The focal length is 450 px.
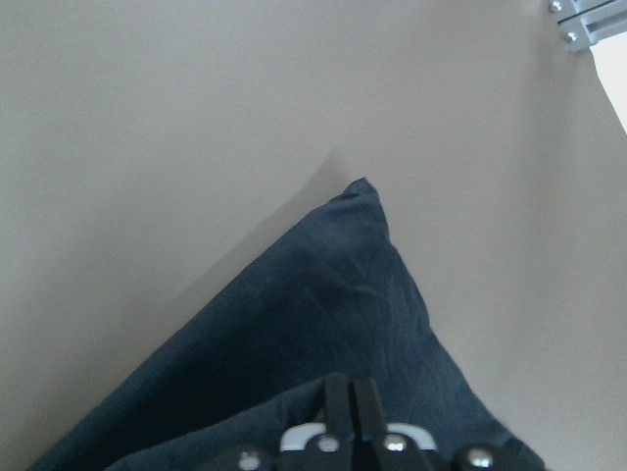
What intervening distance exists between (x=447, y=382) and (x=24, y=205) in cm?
30.3

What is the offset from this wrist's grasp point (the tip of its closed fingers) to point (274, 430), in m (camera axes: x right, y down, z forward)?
(-0.028, 0.014, 0.008)

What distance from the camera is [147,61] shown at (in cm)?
25.1

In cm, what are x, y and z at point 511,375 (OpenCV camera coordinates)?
(17.3, 12.5, 40.4)

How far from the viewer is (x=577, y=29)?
413 millimetres

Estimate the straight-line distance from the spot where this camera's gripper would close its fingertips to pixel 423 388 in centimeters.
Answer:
19.0

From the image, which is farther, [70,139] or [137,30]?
[137,30]

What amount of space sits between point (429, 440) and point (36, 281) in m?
0.203

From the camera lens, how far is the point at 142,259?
0.244m

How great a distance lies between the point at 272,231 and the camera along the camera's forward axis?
0.933ft

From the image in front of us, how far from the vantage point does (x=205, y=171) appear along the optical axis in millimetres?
263

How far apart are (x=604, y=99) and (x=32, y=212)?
522 mm

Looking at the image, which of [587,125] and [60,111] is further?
[587,125]

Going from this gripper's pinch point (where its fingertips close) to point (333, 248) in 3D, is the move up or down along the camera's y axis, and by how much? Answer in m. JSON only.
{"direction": "up", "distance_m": 0.050}

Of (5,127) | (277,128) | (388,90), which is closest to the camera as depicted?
(5,127)

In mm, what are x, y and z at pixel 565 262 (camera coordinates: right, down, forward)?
(240, 27, 438)

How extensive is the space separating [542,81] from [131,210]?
379mm

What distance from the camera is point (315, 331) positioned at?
0.920 ft

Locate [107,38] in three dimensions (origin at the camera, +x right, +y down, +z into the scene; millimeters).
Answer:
(-113, -105, 243)

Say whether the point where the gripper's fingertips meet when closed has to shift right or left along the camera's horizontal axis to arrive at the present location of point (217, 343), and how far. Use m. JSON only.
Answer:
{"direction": "left", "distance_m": 0.067}

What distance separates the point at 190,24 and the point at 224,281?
0.496 ft

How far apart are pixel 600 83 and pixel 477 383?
33.2 centimetres

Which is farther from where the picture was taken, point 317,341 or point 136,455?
point 317,341

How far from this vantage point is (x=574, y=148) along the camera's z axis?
0.446m

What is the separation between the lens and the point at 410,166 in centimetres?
34.2

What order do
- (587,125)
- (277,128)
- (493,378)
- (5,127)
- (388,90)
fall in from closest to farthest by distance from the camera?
1. (5,127)
2. (277,128)
3. (388,90)
4. (493,378)
5. (587,125)

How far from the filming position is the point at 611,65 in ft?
1.522
